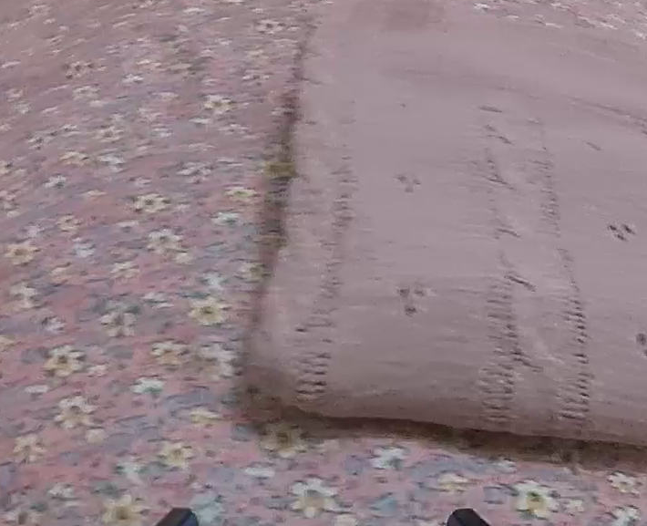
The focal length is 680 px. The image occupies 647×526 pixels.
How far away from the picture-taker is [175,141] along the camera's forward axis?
0.263m

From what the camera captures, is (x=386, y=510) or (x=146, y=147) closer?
(x=386, y=510)

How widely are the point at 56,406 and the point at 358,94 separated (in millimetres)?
158

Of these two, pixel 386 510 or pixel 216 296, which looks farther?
pixel 216 296

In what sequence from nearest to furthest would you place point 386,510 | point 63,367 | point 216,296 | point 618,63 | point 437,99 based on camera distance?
point 386,510
point 63,367
point 216,296
point 437,99
point 618,63

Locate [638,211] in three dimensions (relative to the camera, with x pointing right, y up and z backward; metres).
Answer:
(0.115, 0.022, -0.229)

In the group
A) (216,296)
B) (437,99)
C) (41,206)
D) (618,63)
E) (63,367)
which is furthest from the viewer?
(618,63)

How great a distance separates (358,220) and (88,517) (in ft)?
0.378

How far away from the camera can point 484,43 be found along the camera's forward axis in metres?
0.307

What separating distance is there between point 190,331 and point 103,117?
4.76 inches

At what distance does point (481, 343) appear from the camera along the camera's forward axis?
0.180 meters

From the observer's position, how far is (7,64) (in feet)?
0.985

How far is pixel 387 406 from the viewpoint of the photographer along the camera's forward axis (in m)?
0.176

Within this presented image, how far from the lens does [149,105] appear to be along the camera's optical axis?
27.9cm

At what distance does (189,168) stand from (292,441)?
12.0cm

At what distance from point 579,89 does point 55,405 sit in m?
0.250

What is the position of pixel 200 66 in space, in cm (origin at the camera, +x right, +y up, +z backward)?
(-5.6, 9.2, -29.9)

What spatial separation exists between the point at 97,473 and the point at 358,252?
9.6 centimetres

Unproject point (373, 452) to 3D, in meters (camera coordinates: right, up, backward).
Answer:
(0.013, -0.050, -0.176)

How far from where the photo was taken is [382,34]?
0.301 metres

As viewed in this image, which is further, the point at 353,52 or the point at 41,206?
the point at 353,52

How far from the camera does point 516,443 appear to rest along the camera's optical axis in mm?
182

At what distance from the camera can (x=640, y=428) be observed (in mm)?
176
